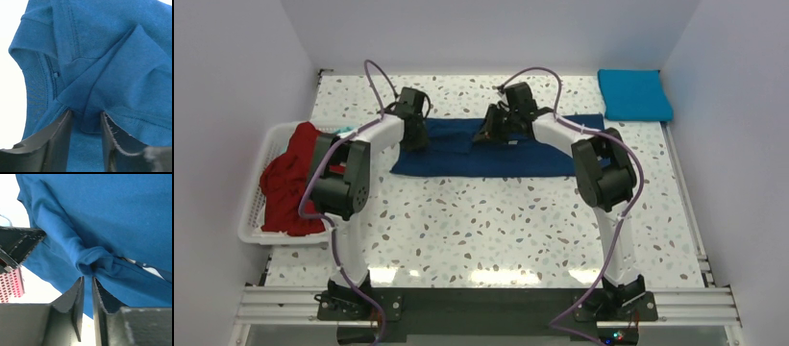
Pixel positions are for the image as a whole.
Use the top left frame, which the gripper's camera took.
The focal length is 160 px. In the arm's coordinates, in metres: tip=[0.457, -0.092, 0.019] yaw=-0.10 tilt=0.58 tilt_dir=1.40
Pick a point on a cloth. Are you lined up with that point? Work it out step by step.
Cloth: at (86, 115)
Going straight down, the gripper lands at: (85, 114)
Gap right in the image ≈ 0.001 m
Gap up in the image ≈ 0.000 m
Image right, in the arm's axes = (cos(yaw), sin(yaw)) = (cos(-0.10), sin(-0.10)) = (0.995, -0.100)
Image up, in the arm's axes = (-sin(yaw), cos(yaw)) = (0.100, 0.995)
Move = gap right · image right + gap up · image up = 0.001 · (0.995, -0.100) + 0.000 · (0.100, 0.995) = (0.001, 0.000) m
Goal = tip + move = (0.457, -0.092) + (0.001, 0.000) = (0.458, -0.092) m
Distance to move = √(0.001² + 0.000²) = 0.001 m
Lined up (within 0.02 m)? 0.001 < 0.02, so yes
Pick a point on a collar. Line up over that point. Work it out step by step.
Collar: at (37, 71)
Going straight down, the gripper lands at: (85, 114)
Gap right in the image ≈ -0.042 m
Gap up in the image ≈ 0.040 m
Image right, in the arm's axes = (cos(yaw), sin(yaw)) = (cos(-0.10), sin(-0.10)) = (0.995, -0.100)
Image up, in the arm's axes = (-sin(yaw), cos(yaw)) = (0.100, 0.995)
Move = gap right · image right + gap up · image up = -0.042 · (0.995, -0.100) + 0.040 · (0.100, 0.995) = (-0.038, 0.044) m
Goal = tip + move = (0.457, -0.092) + (-0.038, 0.044) = (0.419, -0.048) m
Distance to move = √((-0.038)² + 0.044²) = 0.058 m
Lined up before moving (within 0.02 m)? 0.058 ≥ 0.02, so no
